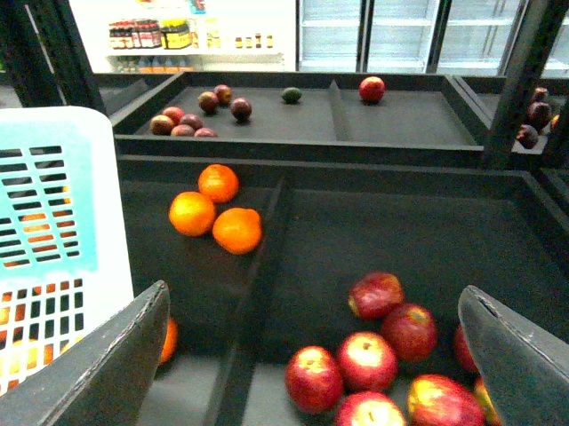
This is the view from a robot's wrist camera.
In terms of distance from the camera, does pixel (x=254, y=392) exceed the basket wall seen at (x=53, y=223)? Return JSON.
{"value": true}
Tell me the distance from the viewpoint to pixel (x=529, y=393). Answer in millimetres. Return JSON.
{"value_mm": 75}
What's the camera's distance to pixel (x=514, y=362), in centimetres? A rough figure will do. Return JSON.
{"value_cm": 8}
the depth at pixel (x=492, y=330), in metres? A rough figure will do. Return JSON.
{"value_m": 0.08}
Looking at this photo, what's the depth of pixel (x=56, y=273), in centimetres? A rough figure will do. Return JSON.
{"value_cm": 39}
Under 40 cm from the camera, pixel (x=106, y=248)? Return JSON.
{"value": true}
